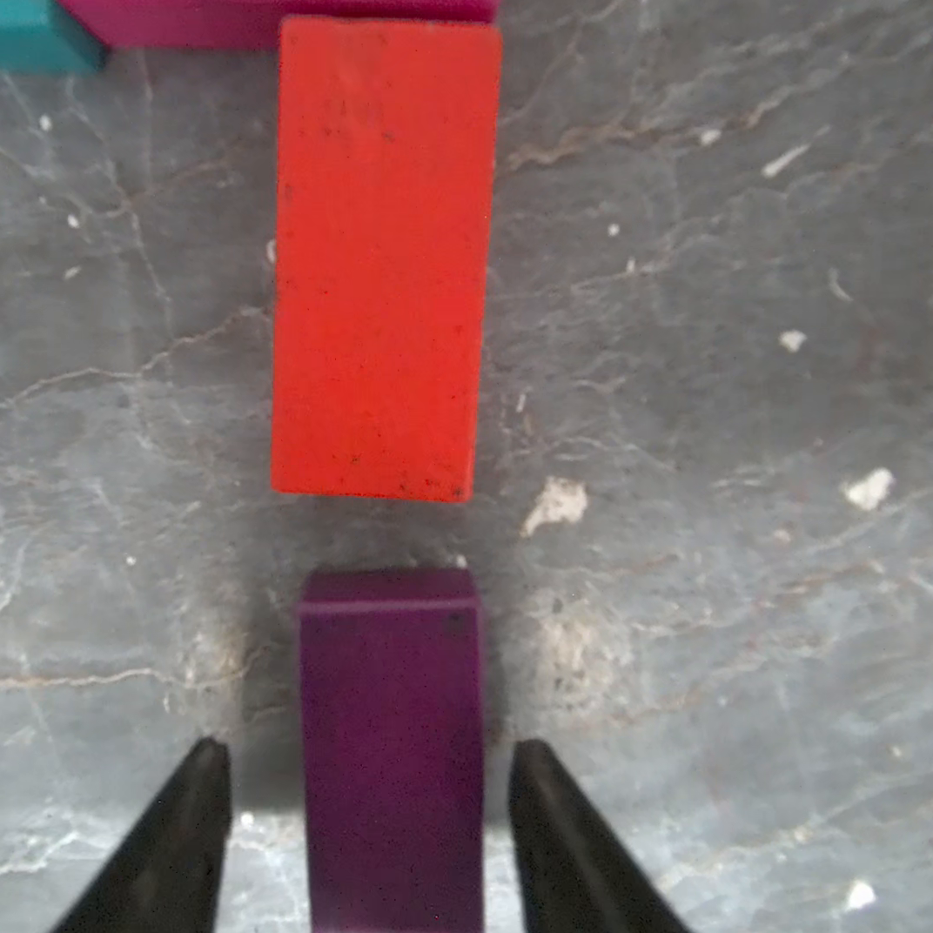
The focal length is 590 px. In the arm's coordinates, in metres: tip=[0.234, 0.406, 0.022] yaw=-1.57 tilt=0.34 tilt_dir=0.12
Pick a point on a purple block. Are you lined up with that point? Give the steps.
Purple block: at (388, 722)
Where the gripper would land: (387, 765)
Offset right in the image: about 0.000 m
Offset up in the image: about 0.010 m
Image right, in the arm's axes = (cos(yaw), sin(yaw)) = (cos(-1.57), sin(-1.57)) = (0.001, -1.000)
Image up, in the arm's axes = (-sin(yaw), cos(yaw)) = (1.000, 0.001)
Move = offset right * image right + offset up * image up = 0.000 * (0.001, -1.000) + 0.010 * (1.000, 0.001) = (0.010, 0.000) m
Target = tip + move = (0.234, 0.406) + (0.010, 0.000) = (0.244, 0.406) m
Length of the move = sqrt(0.010^2 + 0.000^2) = 0.010 m
Lined up (within 0.02 m)? 0.010 < 0.02, so yes
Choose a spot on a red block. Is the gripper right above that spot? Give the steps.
Red block: at (378, 261)
Where the gripper would land: (387, 765)
Offset right in the image: about -0.002 m
Offset up in the image: about 0.073 m
Image right, in the arm's axes = (cos(yaw), sin(yaw)) = (cos(-1.57), sin(-1.57)) = (0.001, -1.000)
Image up, in the arm's axes = (-sin(yaw), cos(yaw)) = (1.000, 0.001)
Move = offset right * image right + offset up * image up = -0.002 * (0.001, -1.000) + 0.073 * (1.000, 0.001) = (0.073, 0.002) m
Target = tip + move = (0.234, 0.406) + (0.073, 0.002) = (0.307, 0.408) m
Length of the move = sqrt(0.073^2 + 0.002^2) = 0.073 m
Lined up (within 0.02 m)? 0.073 >= 0.02, so no
